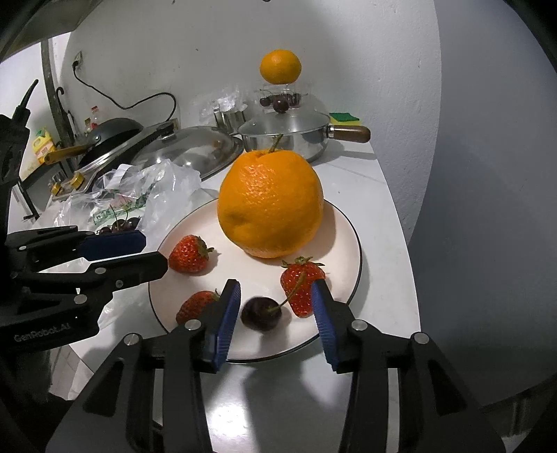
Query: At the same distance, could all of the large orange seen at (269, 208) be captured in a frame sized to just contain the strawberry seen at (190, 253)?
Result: No
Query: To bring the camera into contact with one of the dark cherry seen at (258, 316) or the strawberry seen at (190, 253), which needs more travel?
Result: The strawberry
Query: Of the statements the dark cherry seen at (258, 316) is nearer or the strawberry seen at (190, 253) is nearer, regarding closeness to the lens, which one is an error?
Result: The strawberry is nearer
